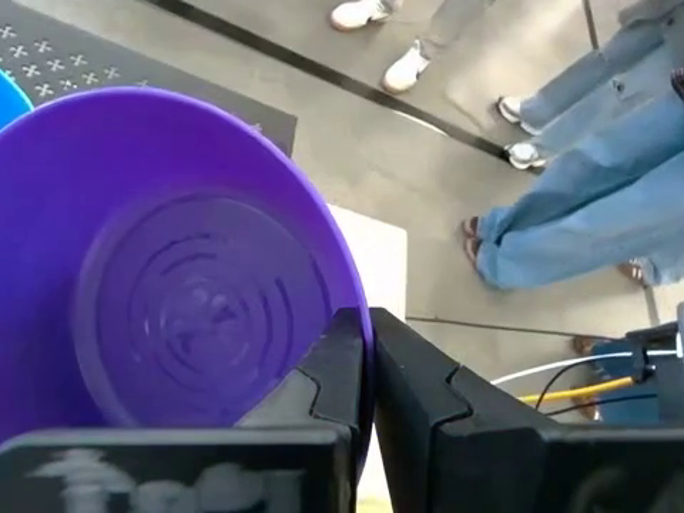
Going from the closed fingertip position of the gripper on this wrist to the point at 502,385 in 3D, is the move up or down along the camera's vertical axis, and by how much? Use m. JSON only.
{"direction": "down", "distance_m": 0.420}

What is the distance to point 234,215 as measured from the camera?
0.467 ft

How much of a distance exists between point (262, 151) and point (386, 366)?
57 mm

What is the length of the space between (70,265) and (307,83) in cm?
164.8

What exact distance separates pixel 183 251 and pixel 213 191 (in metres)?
0.022

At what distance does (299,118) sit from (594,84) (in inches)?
47.31

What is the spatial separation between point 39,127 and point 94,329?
2.63 inches

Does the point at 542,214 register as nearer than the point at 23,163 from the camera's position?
No

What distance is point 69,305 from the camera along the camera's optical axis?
0.471 feet

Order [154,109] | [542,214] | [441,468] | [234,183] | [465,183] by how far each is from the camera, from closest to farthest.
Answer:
[441,468], [154,109], [234,183], [542,214], [465,183]

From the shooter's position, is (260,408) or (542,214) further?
(542,214)

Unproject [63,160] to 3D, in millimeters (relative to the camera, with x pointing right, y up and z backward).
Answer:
(-74, 26, -120)

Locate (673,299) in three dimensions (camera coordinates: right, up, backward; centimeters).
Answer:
(163.5, -21.5, -232.0)

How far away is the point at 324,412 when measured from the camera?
0.061m

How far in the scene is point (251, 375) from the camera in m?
0.148

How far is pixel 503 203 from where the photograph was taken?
1.961 metres

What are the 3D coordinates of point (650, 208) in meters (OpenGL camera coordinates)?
(0.795, 0.123, -1.210)

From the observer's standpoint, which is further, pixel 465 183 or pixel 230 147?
pixel 465 183

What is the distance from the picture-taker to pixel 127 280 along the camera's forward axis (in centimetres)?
14.7

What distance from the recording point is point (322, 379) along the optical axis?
0.070 metres

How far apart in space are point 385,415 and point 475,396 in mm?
26

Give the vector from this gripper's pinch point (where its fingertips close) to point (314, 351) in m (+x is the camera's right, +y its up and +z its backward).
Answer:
(-0.012, 0.002, 0.029)

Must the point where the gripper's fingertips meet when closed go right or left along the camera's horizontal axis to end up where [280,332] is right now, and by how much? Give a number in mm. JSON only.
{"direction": "left", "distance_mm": 27}

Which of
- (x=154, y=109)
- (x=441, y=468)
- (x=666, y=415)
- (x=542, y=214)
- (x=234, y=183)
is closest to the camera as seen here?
(x=441, y=468)

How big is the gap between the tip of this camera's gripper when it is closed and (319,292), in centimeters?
3.4

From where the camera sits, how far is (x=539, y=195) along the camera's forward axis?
59.97 inches

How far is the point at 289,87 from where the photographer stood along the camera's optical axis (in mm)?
1615
